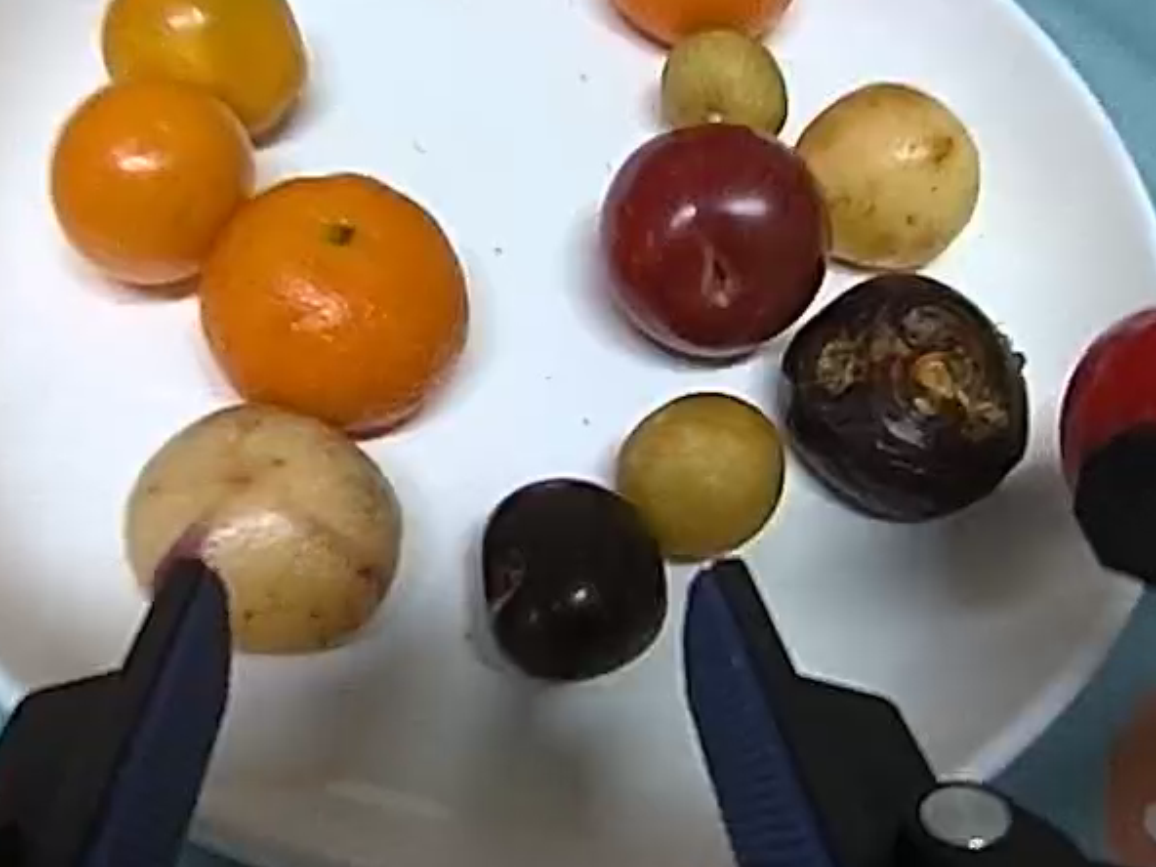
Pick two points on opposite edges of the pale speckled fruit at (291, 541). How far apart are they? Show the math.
Physical size: about 4.0 cm
Edges: (154, 454), (381, 599)
Size in pixels = sqrt((381 - 154)^2 + (599 - 454)^2) = 269 px
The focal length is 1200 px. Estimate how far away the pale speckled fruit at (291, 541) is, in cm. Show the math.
Distance = focal length * physical size / size in pixels = 1200 * 4.0 / 269 = 17.8 cm
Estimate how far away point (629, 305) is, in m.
0.210
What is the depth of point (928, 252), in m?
0.226
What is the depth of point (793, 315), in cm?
20.7
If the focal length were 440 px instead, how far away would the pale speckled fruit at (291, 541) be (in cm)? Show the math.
Distance = focal length * physical size / size in pixels = 440 * 4.0 / 269 = 6.5 cm
